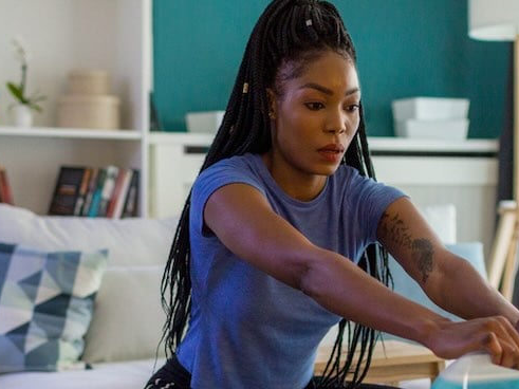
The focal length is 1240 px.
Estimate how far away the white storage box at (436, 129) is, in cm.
505.1
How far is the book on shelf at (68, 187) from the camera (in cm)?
440.2
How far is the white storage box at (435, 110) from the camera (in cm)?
504.7
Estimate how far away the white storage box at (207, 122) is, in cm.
458.8
